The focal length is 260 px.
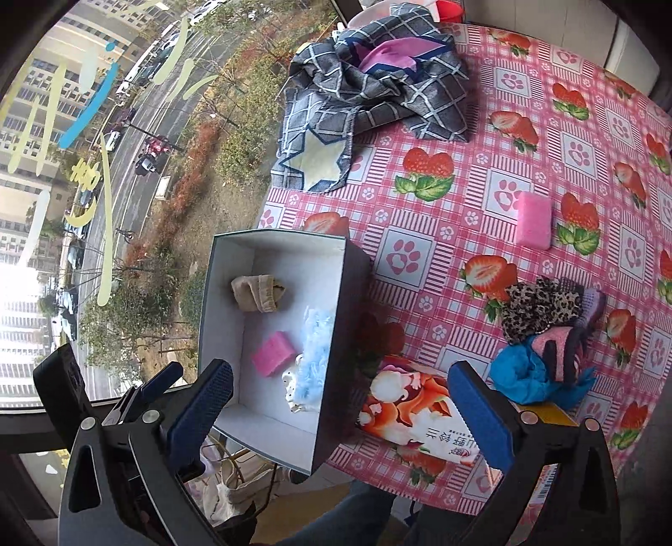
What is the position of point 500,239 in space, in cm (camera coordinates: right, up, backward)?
(21.0, 6.2, -28.5)

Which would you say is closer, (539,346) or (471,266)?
(539,346)

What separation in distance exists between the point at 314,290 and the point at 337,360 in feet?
0.406

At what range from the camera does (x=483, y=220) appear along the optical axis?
0.967 feet

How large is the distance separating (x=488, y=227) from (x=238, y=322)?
402mm

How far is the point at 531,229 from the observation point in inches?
9.80

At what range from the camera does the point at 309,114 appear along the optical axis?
374 millimetres

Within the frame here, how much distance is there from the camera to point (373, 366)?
33.7 centimetres

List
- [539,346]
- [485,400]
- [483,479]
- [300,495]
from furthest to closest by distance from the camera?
[300,495], [483,479], [539,346], [485,400]

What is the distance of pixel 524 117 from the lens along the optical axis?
265 mm

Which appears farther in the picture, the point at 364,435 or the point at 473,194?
the point at 364,435

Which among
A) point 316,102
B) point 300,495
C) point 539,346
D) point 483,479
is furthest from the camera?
point 300,495

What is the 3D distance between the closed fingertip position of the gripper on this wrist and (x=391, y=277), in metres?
0.225

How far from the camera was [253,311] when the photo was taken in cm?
41.2

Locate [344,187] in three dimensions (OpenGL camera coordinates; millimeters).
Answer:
(8, 151, -372)

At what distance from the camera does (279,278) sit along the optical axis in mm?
398

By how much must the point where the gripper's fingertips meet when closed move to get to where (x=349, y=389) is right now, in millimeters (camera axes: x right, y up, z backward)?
(14, -106, -213)

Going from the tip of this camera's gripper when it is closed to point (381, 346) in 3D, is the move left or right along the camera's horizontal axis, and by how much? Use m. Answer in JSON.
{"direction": "right", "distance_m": 0.056}

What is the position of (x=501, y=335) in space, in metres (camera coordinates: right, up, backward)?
(0.204, -0.061, -0.275)

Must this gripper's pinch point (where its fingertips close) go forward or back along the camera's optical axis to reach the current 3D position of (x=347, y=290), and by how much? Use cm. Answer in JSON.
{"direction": "forward", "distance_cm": 14.8}

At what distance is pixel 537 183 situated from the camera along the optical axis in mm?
262

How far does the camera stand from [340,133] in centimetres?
34.2

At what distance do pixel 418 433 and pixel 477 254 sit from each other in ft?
0.747

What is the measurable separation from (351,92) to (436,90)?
0.421ft

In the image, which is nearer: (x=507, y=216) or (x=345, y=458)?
(x=507, y=216)

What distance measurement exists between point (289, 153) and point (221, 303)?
10.25 inches

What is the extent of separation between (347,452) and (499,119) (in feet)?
1.849
